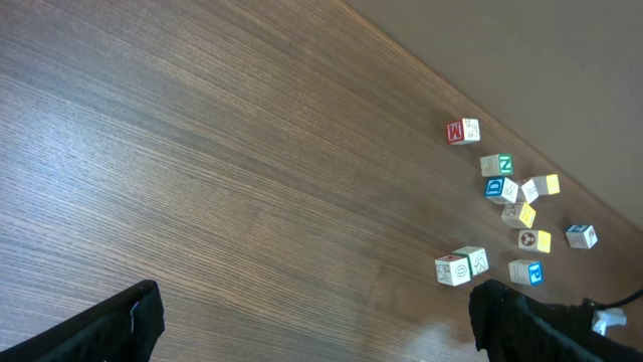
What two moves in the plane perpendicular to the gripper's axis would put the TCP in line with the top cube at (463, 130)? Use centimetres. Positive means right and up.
19.2, -5.9
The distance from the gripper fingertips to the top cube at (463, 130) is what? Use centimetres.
40.8
